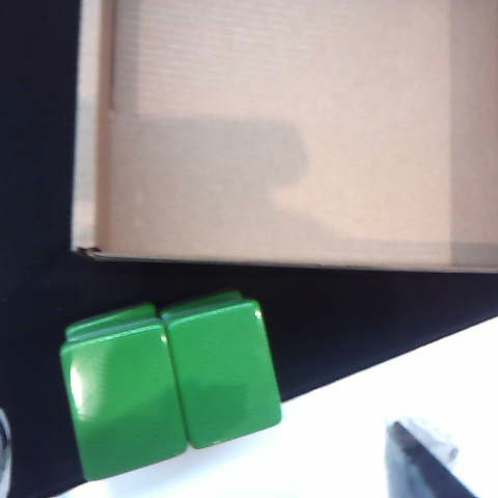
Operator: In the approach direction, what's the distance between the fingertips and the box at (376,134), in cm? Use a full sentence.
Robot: Only counting the approach direction, the box at (376,134) is forward of the fingertip plane by 15.7 centimeters.
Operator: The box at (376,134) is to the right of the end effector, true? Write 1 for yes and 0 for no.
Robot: 1
